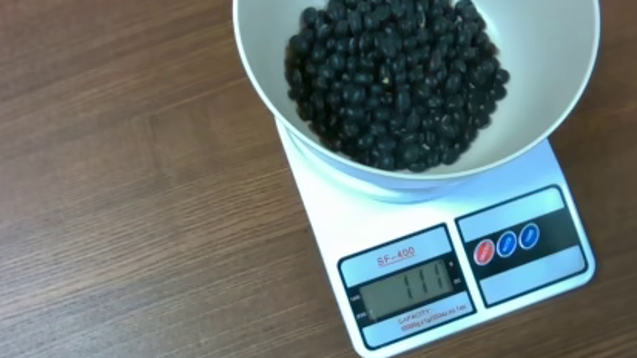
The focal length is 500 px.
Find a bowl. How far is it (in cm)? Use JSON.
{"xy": [535, 3], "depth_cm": 26.5}
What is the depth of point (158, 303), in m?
0.303
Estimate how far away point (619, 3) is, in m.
0.346
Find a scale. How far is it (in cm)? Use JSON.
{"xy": [451, 256], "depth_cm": 29.2}
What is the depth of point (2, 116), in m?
0.321
